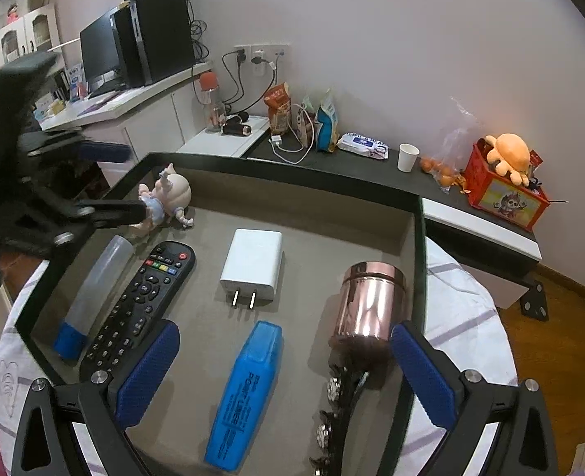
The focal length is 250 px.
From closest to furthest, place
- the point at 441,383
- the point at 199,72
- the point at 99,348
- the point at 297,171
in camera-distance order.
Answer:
the point at 441,383 → the point at 99,348 → the point at 297,171 → the point at 199,72

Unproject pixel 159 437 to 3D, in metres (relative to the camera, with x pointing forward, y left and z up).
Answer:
(0.113, 0.088, -0.132)

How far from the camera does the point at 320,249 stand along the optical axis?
0.712 feet

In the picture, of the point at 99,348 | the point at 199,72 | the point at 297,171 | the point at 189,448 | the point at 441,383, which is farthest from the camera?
the point at 199,72

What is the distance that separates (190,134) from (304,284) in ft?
3.28

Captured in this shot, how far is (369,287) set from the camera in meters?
0.15

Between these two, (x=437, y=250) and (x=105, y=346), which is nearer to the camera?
(x=105, y=346)

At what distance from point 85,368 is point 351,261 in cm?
23.3

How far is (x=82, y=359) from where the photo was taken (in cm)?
13.8

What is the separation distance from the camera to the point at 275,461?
10.9 centimetres

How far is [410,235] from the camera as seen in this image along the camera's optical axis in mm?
185

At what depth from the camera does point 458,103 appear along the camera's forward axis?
62.6 centimetres

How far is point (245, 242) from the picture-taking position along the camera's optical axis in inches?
7.57

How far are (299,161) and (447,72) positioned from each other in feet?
2.12

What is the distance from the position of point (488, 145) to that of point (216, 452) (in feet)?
3.43

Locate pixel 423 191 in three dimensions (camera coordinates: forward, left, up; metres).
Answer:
(0.767, -0.441, 0.162)

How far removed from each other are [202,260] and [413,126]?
0.93 m

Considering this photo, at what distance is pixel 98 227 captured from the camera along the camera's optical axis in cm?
12.1

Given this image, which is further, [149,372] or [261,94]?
[261,94]

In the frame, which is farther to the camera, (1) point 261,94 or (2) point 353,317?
(1) point 261,94

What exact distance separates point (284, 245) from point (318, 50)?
88.5 centimetres

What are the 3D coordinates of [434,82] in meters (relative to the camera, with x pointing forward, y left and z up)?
(0.666, -0.500, 0.550)

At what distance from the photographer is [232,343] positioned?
16.3 centimetres
